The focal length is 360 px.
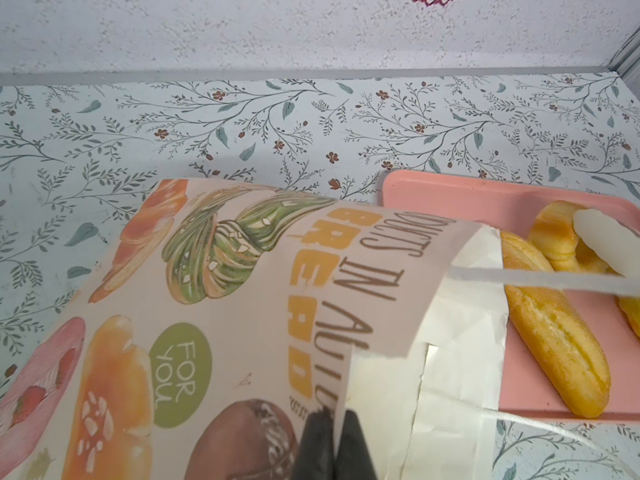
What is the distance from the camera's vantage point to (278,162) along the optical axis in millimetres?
453

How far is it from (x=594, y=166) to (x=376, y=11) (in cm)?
39.8

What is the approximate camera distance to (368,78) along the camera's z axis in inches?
21.57

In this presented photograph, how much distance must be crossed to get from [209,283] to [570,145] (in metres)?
0.612

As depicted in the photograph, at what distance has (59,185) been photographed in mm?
398

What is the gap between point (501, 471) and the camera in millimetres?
335

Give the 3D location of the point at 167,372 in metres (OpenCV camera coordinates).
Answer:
(-0.059, 0.048, 0.145)

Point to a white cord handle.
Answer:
[543, 278]

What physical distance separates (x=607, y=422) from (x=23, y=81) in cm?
75.6

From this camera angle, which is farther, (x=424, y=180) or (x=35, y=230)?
(x=424, y=180)

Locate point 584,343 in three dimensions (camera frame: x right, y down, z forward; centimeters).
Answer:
(25.4, 9.3, 34.2)

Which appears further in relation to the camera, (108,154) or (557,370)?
(108,154)

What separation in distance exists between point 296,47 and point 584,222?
1.441ft

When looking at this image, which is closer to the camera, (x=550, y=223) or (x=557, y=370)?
(x=557, y=370)

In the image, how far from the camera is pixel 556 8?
22.59 inches

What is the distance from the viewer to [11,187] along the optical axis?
388 millimetres

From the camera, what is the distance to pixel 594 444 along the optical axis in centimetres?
35.2

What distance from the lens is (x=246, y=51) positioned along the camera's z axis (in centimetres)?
52.4
